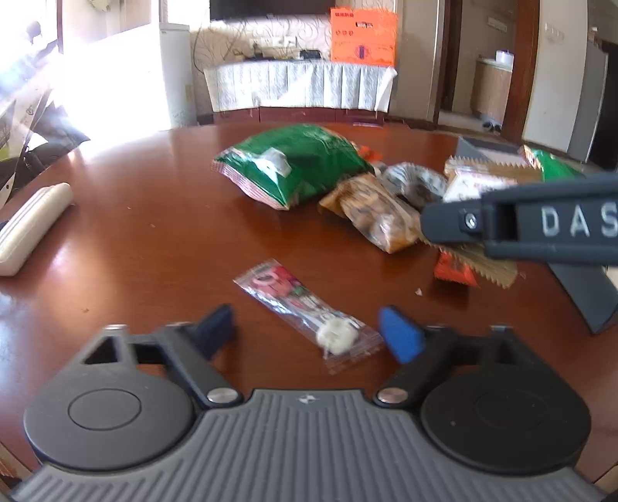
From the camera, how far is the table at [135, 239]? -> 9 in
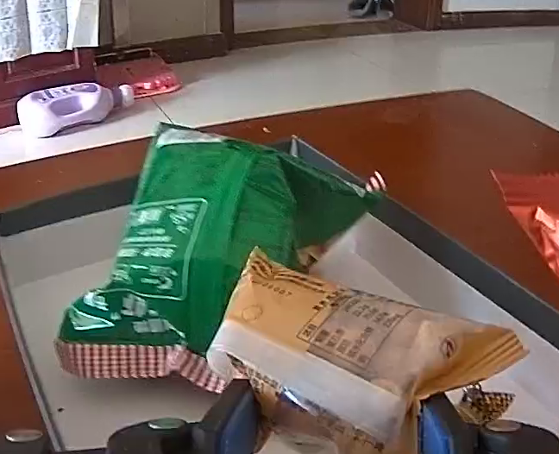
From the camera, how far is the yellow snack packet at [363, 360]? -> 5 in
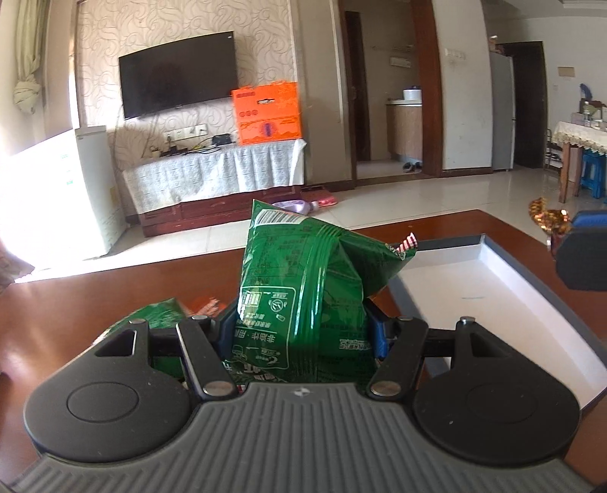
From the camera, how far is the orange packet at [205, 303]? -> 13 in
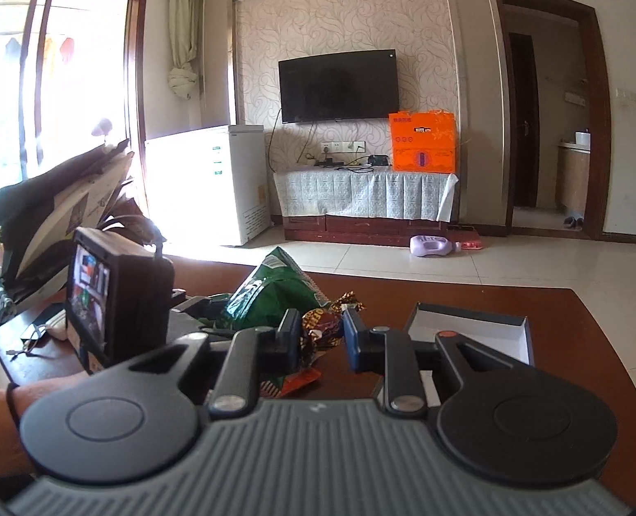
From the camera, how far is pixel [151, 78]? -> 81 in
